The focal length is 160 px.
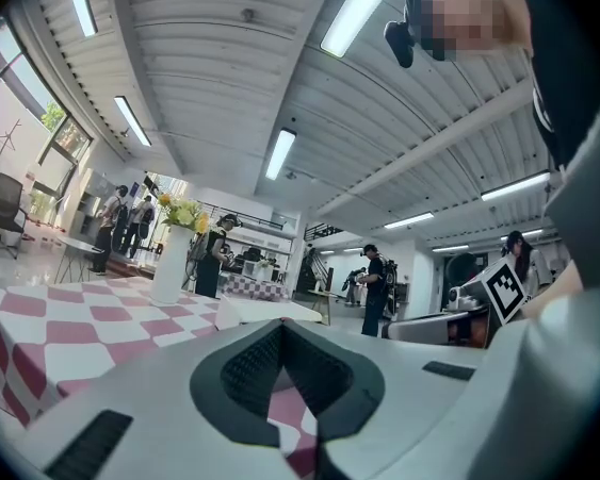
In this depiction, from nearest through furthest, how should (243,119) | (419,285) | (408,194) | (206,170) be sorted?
1. (243,119)
2. (408,194)
3. (206,170)
4. (419,285)

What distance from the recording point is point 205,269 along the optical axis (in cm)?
175.7

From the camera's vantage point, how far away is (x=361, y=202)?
3.74m

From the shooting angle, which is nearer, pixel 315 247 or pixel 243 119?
pixel 243 119

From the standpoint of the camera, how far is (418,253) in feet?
15.52

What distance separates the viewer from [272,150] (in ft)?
8.51

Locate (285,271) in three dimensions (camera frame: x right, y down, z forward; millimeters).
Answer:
(-374, 818, 4041)

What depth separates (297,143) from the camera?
2.32 meters

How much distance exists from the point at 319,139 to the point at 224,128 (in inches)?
60.53

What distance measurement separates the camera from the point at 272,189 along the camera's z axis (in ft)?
12.95

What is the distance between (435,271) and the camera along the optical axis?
16.400ft

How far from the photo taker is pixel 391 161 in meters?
2.27

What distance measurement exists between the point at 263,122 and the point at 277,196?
2.33 meters

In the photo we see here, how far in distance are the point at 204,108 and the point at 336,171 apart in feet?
8.05

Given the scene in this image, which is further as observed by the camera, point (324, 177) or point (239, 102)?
point (324, 177)

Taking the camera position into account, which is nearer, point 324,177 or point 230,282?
point 230,282

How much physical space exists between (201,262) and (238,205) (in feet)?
11.37

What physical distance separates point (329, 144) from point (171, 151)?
3.15 meters

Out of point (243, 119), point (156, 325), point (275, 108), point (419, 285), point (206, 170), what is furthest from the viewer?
point (419, 285)

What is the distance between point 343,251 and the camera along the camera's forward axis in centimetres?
546.7

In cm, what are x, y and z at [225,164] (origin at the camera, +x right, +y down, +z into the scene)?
(-159.5, -164.3, 305.7)

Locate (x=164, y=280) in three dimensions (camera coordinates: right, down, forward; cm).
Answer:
(-39.6, 12.4, 37.7)

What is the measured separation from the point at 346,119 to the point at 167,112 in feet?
9.19
